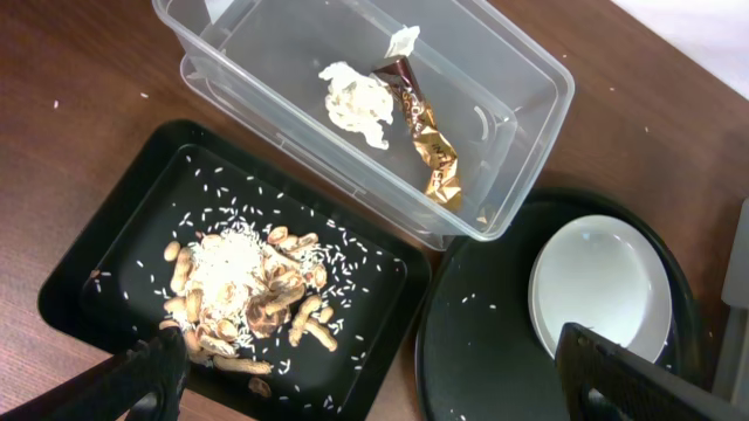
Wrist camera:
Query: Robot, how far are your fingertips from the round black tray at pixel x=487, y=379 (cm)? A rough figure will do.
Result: Distance is 35 cm.
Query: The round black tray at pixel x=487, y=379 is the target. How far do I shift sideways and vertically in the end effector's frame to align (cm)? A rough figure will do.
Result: Move the gripper 12 cm to the right and 26 cm down.
